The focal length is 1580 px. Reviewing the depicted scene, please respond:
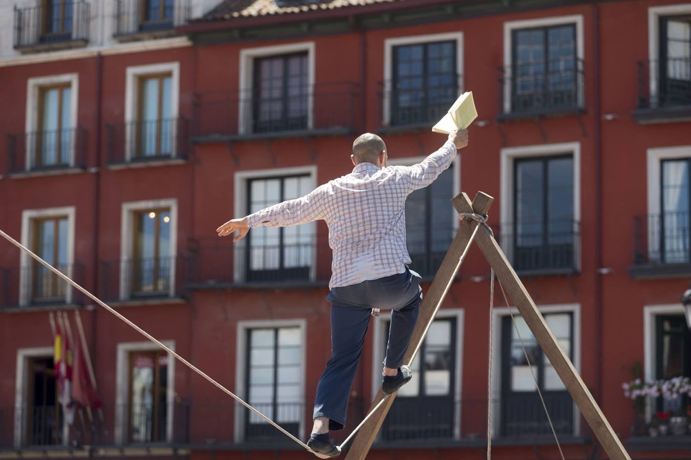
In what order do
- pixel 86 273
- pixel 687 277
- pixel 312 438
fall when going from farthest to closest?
1. pixel 86 273
2. pixel 687 277
3. pixel 312 438

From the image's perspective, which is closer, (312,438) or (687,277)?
(312,438)

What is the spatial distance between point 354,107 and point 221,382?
7.37m

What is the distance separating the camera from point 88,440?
39.3 meters

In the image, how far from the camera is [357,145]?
37.8 feet

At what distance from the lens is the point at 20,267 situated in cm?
4069

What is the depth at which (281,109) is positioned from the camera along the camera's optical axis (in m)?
38.8

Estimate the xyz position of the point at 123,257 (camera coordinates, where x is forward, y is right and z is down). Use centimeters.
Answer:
(4003, -563, 71)

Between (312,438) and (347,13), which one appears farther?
(347,13)

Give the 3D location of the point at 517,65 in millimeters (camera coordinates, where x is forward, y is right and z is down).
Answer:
(36188, 3936, -3784)

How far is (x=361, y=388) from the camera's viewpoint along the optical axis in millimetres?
36719

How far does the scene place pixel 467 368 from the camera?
35875 millimetres

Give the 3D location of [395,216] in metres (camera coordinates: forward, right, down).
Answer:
(11.52, 0.37, -0.10)

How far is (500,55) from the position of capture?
120 feet

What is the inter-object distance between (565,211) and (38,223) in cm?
1426

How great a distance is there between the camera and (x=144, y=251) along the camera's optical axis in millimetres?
40281

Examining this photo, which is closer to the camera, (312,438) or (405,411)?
(312,438)

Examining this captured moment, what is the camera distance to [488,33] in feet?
120

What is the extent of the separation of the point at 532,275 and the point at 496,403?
3.01 meters

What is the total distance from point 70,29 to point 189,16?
12.0ft

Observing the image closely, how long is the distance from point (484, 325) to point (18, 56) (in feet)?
48.6

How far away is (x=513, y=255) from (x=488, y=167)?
2.26 meters

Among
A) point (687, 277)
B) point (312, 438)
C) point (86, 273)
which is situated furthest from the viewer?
point (86, 273)
